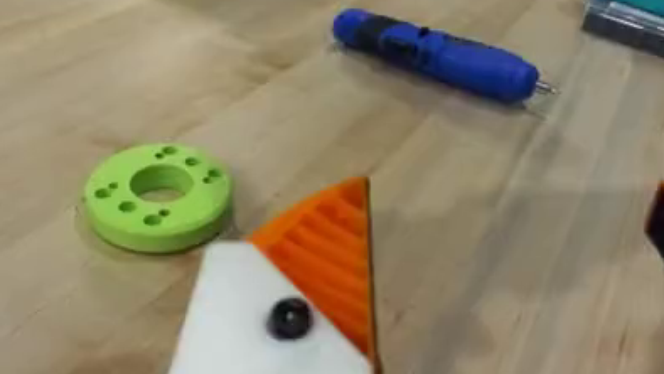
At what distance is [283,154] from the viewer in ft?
1.54

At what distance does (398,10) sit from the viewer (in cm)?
71.9

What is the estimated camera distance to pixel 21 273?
1.151ft

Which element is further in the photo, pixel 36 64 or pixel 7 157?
pixel 36 64

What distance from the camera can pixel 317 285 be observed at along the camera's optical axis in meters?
0.16

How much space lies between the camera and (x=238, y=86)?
0.54 m

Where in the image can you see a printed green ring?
(159,196)

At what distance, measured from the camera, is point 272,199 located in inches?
16.82

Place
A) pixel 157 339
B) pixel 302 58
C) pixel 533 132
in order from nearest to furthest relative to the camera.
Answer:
pixel 157 339, pixel 533 132, pixel 302 58

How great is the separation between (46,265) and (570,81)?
1.717 feet

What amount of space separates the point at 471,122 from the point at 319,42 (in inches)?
7.14

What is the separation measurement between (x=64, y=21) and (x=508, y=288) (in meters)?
0.47

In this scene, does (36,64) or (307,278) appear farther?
(36,64)

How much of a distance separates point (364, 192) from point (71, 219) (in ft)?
0.86

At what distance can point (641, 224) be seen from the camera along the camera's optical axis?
0.46m

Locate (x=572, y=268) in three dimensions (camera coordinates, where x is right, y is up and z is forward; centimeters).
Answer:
(16.5, -5.6, 41.2)

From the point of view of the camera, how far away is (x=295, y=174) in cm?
45.3

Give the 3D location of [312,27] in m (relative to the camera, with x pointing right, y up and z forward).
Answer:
(-0.020, 0.168, 0.647)
